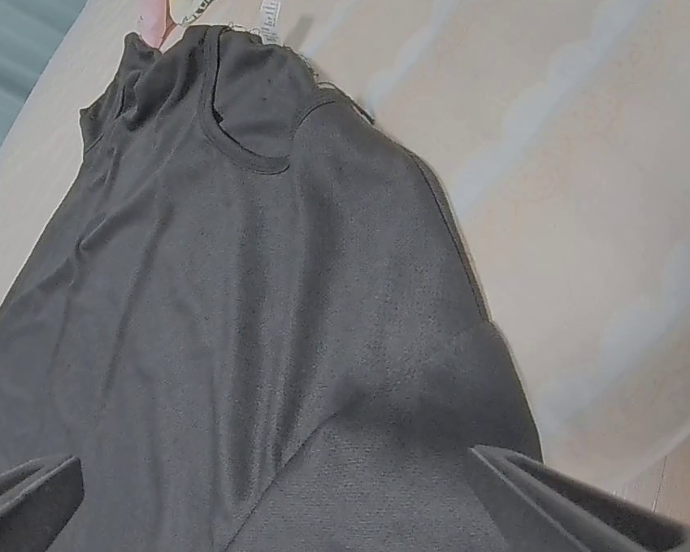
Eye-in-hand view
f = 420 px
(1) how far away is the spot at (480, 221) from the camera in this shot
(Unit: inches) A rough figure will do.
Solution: I'd estimate 6 inches.
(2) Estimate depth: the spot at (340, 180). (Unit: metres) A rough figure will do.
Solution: Looks like 0.19 metres.
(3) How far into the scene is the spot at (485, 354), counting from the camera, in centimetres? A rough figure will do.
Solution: Close to 14 centimetres.
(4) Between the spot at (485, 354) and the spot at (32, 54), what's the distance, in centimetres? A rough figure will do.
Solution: Estimated: 180 centimetres.
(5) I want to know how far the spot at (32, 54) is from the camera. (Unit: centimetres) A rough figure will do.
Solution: Somewhere near 117 centimetres.
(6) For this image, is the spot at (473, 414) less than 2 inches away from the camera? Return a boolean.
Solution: false
